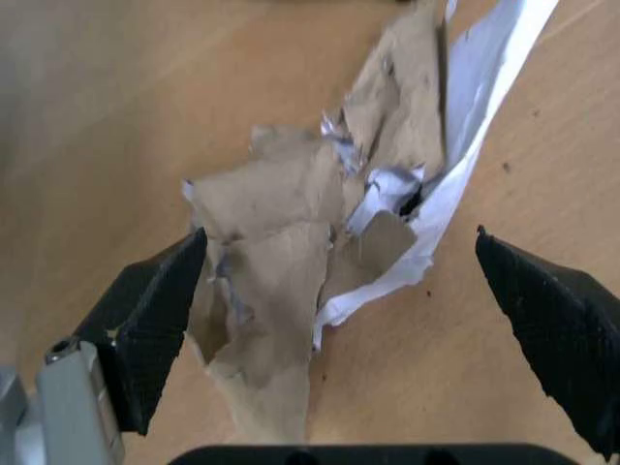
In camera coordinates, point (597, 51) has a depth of 22.5 cm.
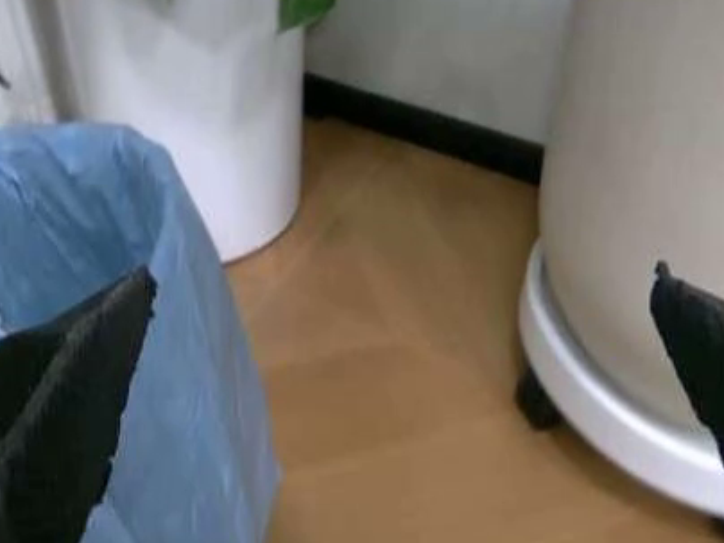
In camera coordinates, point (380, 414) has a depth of 71.2 cm.
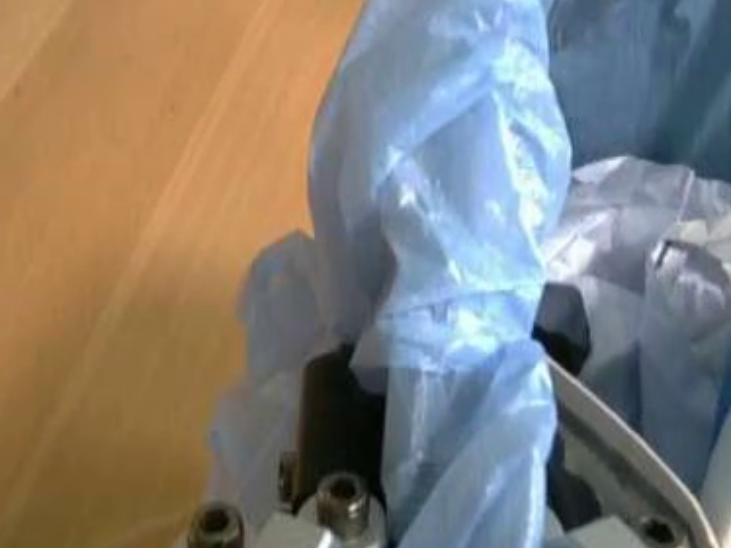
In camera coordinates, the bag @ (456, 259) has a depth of 9.5 cm.
